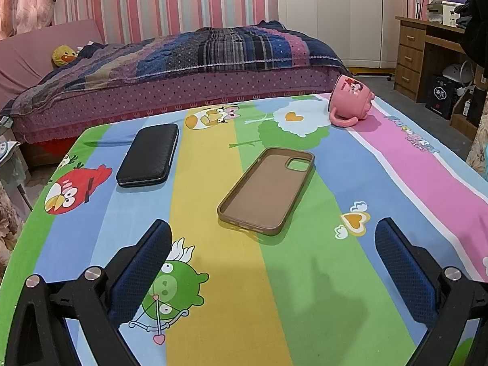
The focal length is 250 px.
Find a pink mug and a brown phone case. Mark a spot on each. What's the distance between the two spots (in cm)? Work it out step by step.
Pink mug: at (351, 98), depth ≈ 42.2 cm
Brown phone case: at (259, 204), depth ≈ 27.7 cm
Difference in the image plane ≈ 21.9 cm
Depth difference = 42.2 - 27.7 = 14.5 cm
Straight-line distance = √(difference in the image plane² + depth difference²) = √(21.9² + 14.5²) = 26.3 cm
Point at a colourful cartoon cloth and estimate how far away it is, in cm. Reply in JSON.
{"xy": [293, 324], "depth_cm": 16.2}
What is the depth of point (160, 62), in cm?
106.7
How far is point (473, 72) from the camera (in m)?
1.361
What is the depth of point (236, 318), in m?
0.167
